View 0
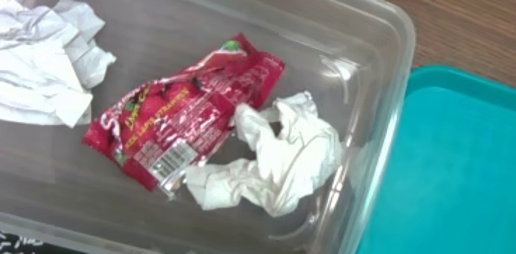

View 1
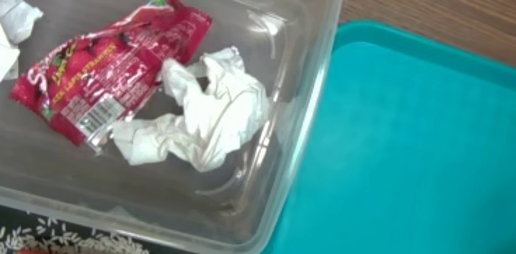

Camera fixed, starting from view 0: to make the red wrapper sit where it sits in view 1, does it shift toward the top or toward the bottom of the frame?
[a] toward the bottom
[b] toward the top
b
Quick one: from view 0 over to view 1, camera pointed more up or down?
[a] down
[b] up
a
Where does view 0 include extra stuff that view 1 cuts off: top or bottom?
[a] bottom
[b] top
b
